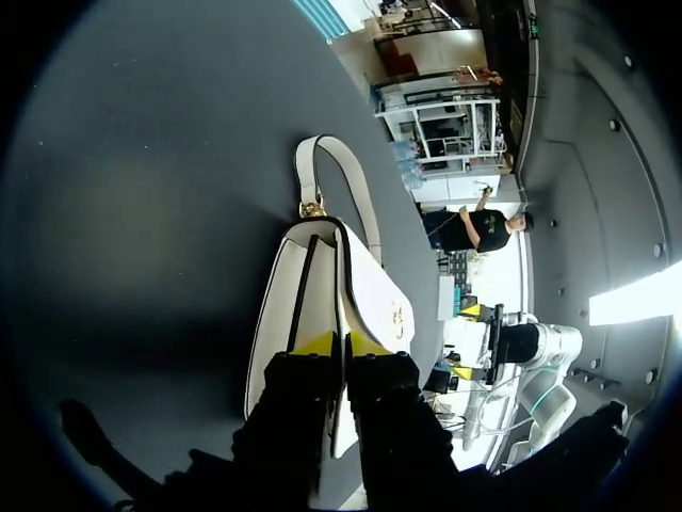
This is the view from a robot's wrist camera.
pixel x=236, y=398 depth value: 4.3 in
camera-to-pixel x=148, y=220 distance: 2.9 in
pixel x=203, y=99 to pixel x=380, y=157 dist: 12.9 in
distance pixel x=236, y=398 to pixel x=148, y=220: 4.5 in
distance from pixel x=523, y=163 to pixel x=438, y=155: 111.0 in
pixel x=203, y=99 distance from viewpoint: 3.6 in
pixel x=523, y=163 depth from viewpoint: 156.2 in
